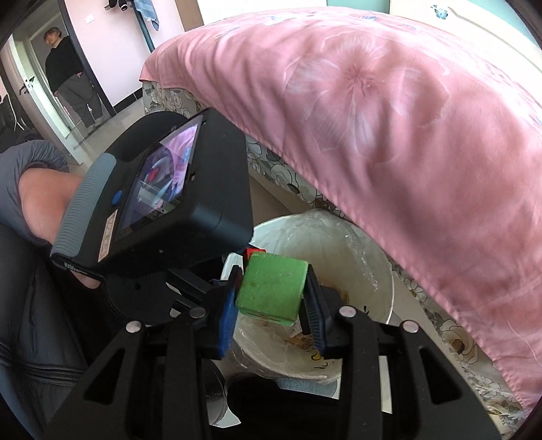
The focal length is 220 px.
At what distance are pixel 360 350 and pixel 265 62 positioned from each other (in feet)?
0.861

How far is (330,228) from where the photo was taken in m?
0.313

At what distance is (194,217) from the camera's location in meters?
0.064

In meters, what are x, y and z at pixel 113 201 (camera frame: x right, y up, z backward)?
(-0.080, 0.009, -0.087)

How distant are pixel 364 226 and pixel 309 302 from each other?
0.442 ft

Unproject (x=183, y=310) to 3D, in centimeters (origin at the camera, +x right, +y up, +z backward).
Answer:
(-5.9, -6.0, -12.6)

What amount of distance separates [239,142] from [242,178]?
28 millimetres

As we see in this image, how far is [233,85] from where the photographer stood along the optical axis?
0.246m

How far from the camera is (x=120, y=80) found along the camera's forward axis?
1475 mm

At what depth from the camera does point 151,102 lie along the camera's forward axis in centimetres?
75.5

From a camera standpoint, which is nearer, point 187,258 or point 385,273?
point 187,258

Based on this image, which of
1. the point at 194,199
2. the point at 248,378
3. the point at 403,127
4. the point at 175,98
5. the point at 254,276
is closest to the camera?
the point at 194,199

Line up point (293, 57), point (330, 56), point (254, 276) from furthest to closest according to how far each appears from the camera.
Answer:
point (293, 57) > point (330, 56) > point (254, 276)

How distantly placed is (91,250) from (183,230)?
0.062 m

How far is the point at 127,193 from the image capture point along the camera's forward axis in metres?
0.086

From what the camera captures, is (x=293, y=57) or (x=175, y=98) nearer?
(x=293, y=57)

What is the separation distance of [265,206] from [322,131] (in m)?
0.548

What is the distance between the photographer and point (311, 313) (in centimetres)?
8.6

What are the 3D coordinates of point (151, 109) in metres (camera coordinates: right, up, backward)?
(-0.545, 0.505, -0.776)

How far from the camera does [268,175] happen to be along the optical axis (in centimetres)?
38.4

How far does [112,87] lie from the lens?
1.468m

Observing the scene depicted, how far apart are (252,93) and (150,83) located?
30.91 inches

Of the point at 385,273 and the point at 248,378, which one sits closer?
the point at 385,273
